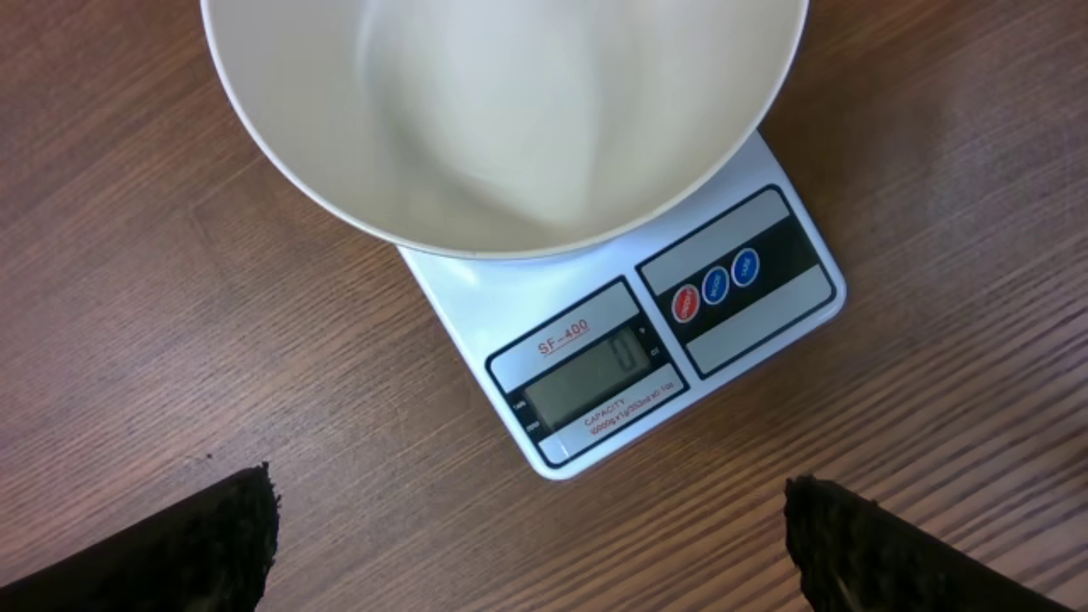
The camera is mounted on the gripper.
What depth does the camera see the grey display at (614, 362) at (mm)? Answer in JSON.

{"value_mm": 229}

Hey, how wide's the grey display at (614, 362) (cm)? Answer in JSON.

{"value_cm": 1.8}

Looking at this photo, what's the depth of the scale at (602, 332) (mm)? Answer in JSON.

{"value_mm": 228}

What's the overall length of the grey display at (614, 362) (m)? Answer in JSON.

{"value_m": 0.051}

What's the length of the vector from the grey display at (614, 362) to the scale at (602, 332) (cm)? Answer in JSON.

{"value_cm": 1.4}

